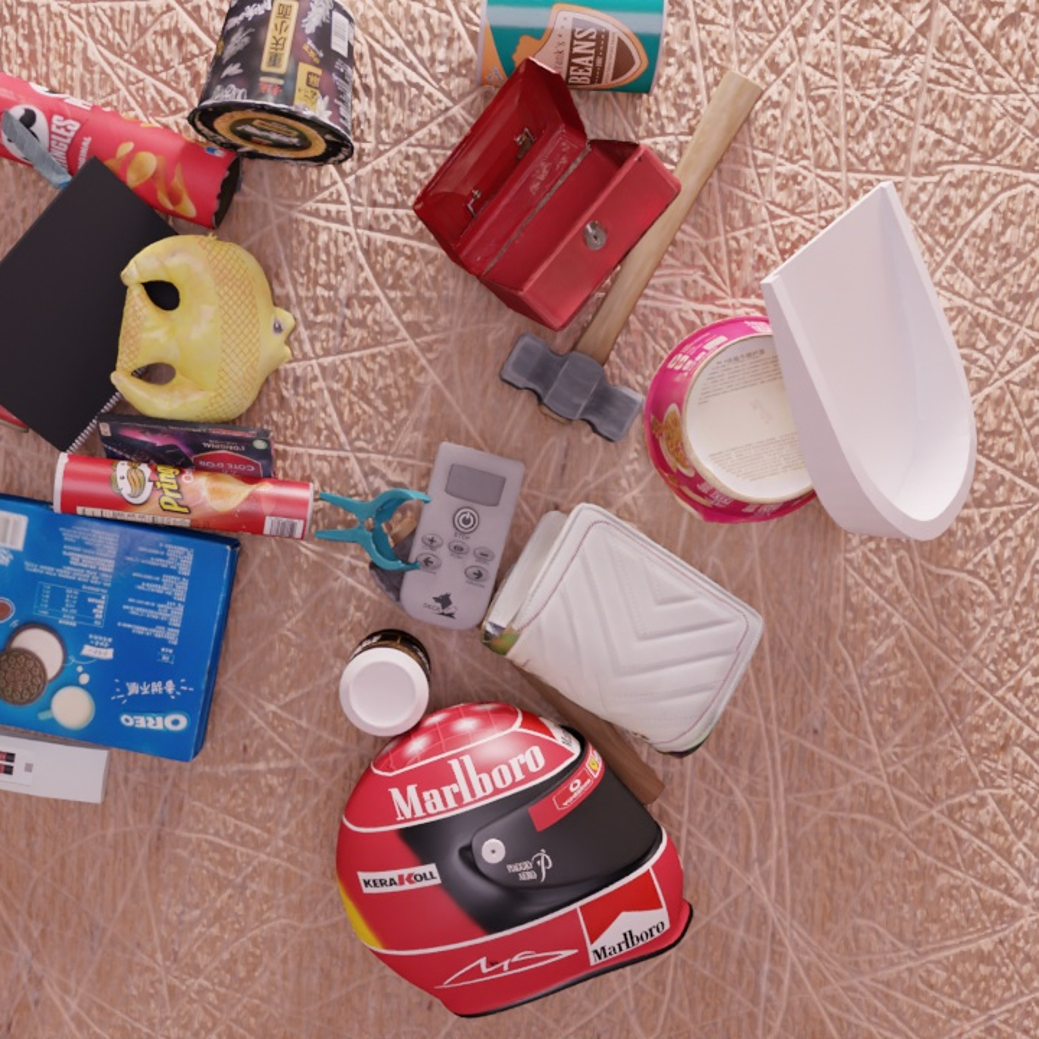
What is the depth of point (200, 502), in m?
1.107
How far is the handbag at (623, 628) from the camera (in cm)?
109.4
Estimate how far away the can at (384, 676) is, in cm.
111.2
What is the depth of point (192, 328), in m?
1.090
